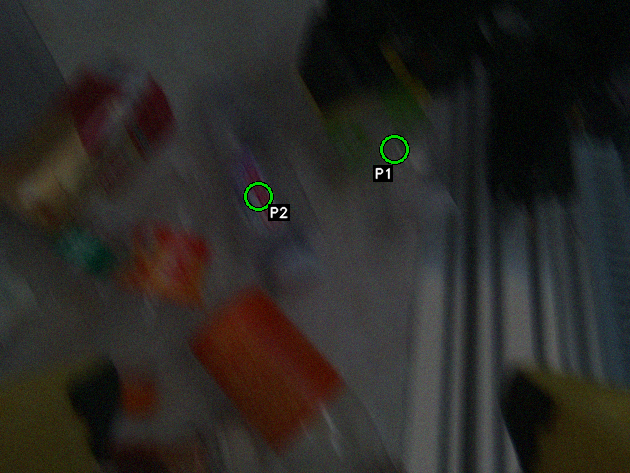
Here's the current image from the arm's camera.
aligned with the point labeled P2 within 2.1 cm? No
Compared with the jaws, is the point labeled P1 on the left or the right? Right
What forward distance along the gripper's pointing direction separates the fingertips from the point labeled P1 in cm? 18 cm
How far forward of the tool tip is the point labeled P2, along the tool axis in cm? 18 cm
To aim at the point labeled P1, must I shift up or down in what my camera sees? Up
